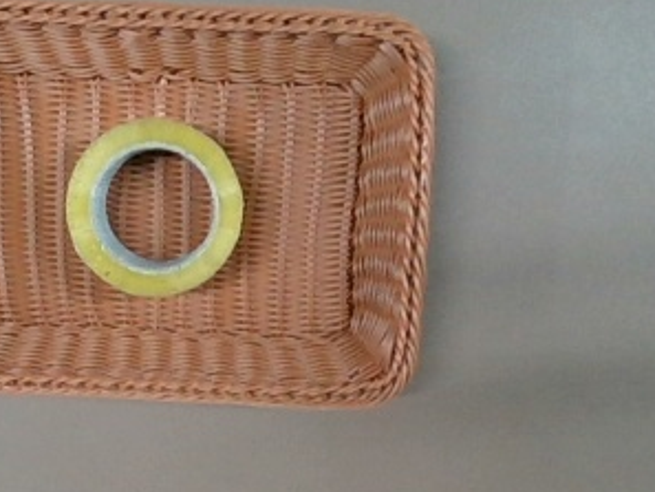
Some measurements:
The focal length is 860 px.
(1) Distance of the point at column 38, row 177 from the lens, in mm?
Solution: 579mm
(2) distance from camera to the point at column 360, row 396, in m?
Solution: 0.56m
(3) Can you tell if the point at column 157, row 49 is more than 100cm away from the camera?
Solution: No
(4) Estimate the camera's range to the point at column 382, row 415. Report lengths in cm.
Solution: 62cm
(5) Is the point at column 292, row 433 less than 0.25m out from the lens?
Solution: No
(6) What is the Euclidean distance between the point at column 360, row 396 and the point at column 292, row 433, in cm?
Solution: 8cm
